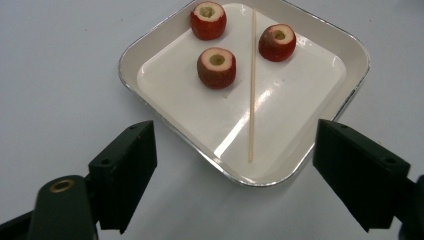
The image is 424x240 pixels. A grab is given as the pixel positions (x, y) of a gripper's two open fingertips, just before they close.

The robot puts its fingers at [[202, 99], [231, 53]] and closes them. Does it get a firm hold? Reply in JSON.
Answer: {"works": true}

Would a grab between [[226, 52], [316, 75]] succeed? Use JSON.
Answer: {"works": false, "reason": "slips"}

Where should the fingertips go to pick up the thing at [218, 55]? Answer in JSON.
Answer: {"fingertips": [[184, 75], [248, 74]]}

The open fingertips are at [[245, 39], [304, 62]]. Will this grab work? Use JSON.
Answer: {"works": true}

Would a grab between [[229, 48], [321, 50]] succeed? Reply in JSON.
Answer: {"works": true}

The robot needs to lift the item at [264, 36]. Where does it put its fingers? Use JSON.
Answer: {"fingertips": [[245, 41], [306, 56]]}

